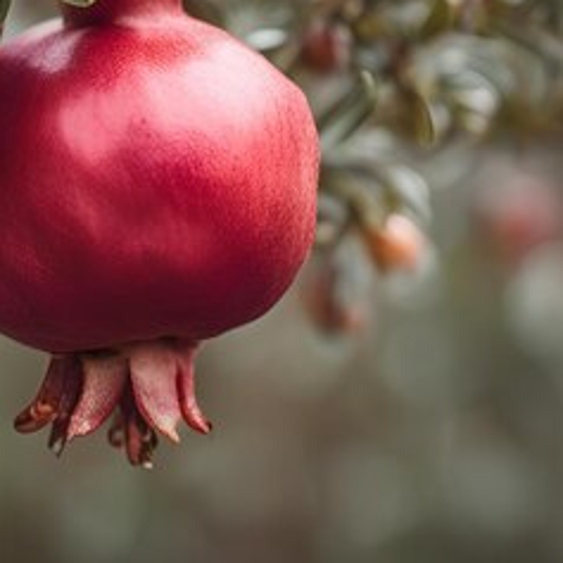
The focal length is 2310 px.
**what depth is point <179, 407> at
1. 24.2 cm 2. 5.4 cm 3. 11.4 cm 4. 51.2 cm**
4.

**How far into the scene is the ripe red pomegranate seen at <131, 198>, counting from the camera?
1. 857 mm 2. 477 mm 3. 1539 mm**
2.

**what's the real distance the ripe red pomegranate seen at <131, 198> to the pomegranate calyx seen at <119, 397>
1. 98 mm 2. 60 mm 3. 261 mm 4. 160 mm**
2.

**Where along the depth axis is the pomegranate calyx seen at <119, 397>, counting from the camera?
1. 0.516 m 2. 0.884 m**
1.

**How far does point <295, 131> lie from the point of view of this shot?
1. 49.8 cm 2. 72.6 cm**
1.

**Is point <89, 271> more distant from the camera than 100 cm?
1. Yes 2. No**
2.

